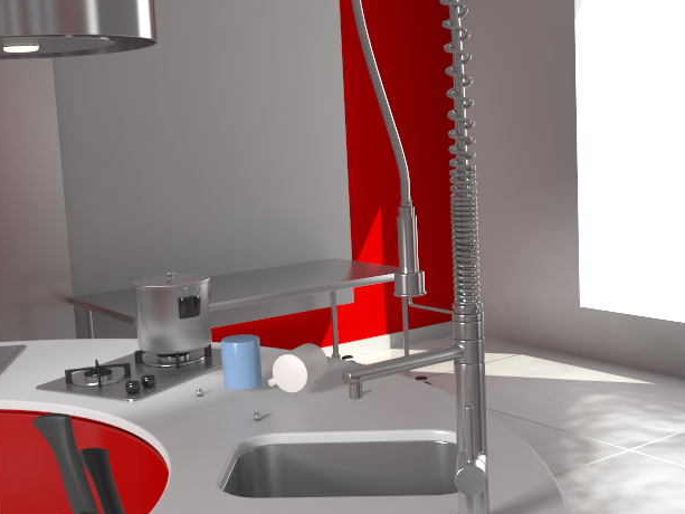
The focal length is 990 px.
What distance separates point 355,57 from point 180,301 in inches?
154

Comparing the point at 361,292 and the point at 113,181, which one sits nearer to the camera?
the point at 113,181

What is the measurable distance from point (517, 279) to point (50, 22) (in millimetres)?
4534

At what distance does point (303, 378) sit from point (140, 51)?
10.6ft

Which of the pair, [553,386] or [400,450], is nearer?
[400,450]

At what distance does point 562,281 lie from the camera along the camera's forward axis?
5.89 metres

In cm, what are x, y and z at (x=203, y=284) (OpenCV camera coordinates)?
(-33, 7, 235)

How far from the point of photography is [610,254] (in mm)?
5931

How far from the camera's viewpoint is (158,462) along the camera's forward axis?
5.93ft

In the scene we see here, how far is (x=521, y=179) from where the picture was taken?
6059 millimetres

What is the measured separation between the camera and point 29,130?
4452 millimetres

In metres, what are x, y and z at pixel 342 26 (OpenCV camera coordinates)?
(0.00, -1.37, 5.88)

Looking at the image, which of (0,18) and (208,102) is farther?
(208,102)

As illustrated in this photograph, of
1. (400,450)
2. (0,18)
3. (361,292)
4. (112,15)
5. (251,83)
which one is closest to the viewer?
(400,450)

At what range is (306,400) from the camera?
79.5 inches

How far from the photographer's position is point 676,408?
4793 millimetres

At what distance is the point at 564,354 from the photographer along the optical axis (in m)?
5.92

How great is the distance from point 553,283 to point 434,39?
5.60 feet

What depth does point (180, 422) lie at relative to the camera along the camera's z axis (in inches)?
74.8

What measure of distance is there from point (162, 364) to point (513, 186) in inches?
162

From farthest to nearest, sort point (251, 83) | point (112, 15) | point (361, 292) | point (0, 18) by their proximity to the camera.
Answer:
point (361, 292)
point (251, 83)
point (112, 15)
point (0, 18)

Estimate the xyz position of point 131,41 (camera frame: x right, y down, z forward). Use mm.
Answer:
(-543, -554, 2525)

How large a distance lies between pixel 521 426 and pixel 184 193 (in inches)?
79.0
